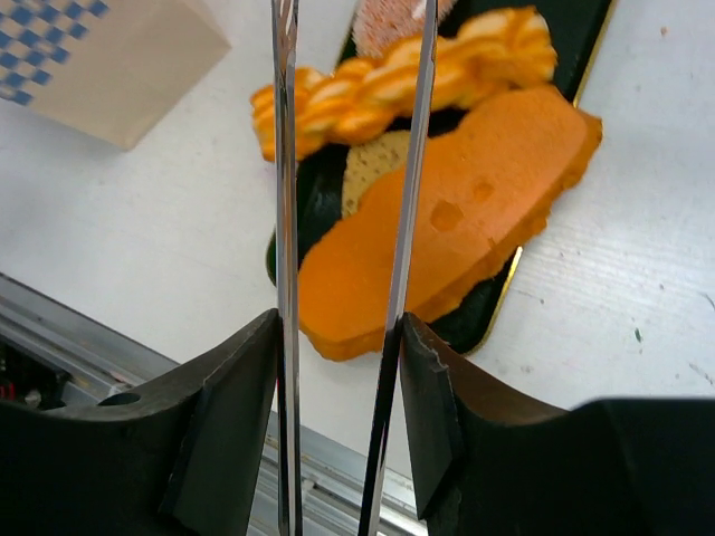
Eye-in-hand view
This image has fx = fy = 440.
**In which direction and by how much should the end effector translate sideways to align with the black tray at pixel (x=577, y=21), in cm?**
16.1 to the right

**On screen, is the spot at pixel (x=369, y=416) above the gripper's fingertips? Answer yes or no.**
No.

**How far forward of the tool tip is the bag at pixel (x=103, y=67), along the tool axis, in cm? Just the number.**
27.7

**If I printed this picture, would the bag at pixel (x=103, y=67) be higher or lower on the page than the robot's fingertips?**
Higher.

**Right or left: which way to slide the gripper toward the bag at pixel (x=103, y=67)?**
left

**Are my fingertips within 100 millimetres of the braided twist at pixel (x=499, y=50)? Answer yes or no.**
No.

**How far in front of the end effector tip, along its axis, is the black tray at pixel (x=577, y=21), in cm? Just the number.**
25.4

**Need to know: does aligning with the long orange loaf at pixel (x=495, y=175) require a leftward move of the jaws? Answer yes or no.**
No.

